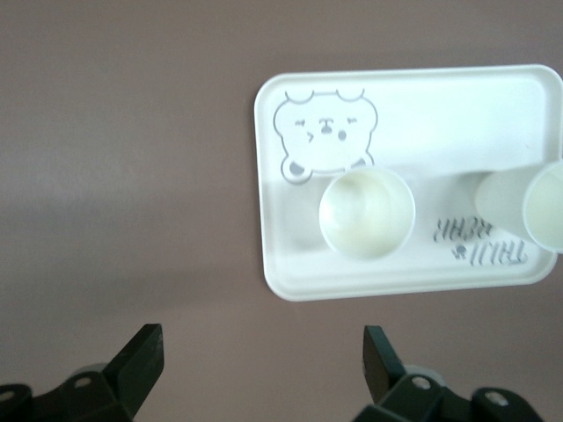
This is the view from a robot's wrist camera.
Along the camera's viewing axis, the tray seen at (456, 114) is 341 mm out.
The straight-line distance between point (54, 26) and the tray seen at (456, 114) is 396 mm.
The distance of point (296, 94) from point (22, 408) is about 302 mm.
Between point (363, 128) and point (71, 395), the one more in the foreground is point (71, 395).
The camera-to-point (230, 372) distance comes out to 366 mm.
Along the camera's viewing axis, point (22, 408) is 96 mm out.
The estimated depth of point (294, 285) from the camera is 351 mm.
